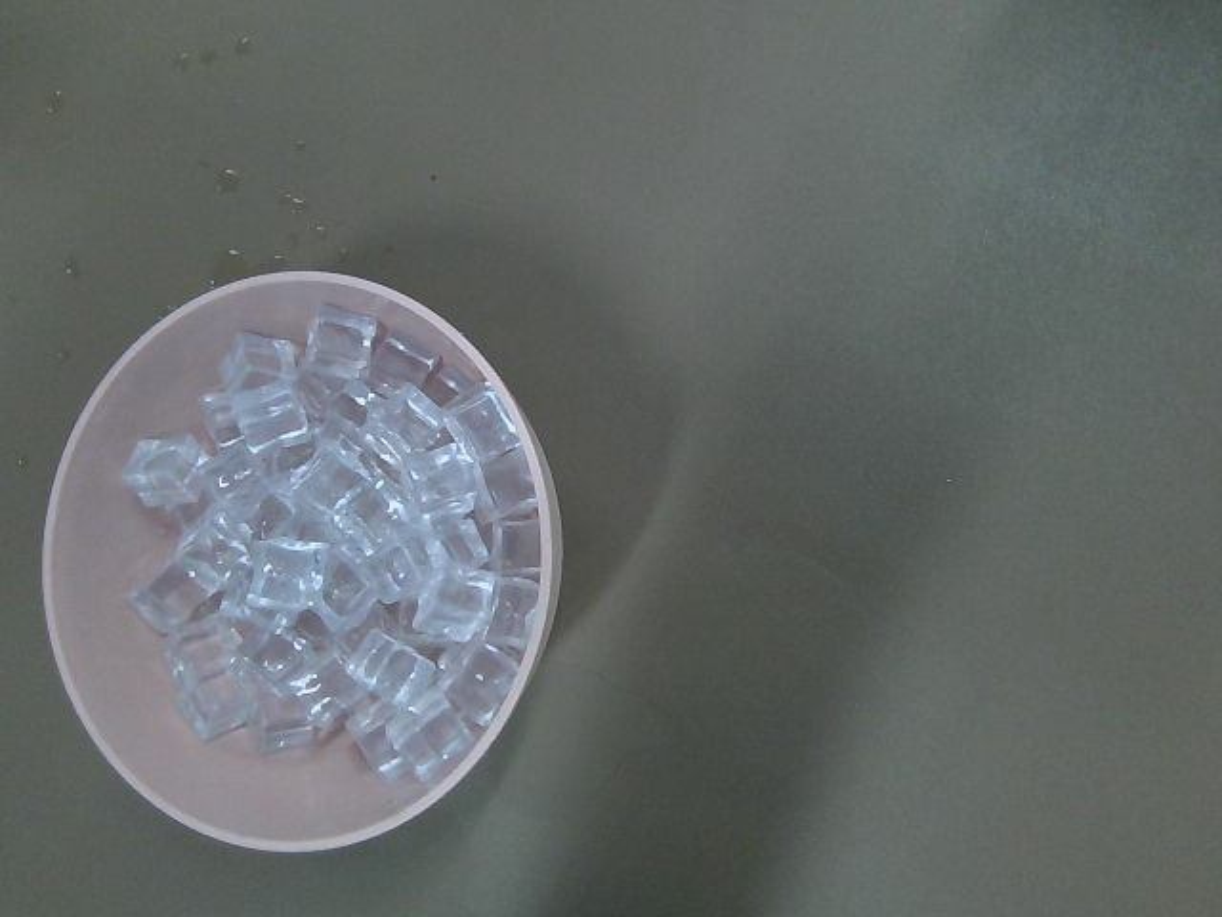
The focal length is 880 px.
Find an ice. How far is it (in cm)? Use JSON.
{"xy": [159, 472], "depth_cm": 34.7}
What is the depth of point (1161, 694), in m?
0.318
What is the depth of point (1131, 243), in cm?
33.3
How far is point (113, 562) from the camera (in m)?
0.350
